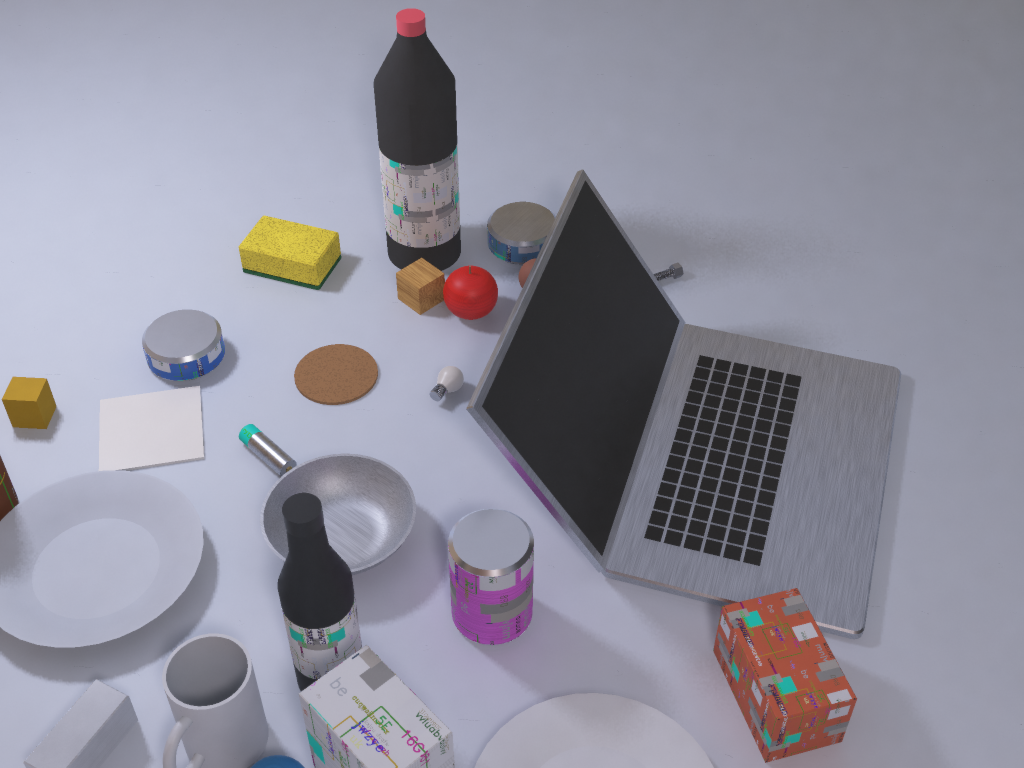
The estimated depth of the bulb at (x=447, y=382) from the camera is 1.4 m.
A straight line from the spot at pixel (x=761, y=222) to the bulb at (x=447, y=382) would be 0.5 m long.
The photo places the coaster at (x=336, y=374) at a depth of 1.4 m.
